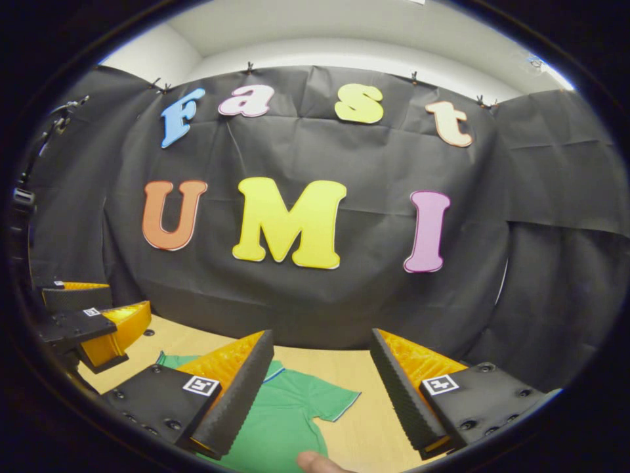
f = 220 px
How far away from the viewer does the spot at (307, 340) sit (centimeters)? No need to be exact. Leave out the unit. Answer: 67
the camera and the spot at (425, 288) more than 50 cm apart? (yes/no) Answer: yes
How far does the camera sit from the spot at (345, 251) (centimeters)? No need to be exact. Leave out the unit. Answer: 66
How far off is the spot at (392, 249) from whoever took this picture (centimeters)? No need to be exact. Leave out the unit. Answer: 65
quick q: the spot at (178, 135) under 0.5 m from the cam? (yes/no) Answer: no
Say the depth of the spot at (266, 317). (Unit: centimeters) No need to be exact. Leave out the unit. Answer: 66
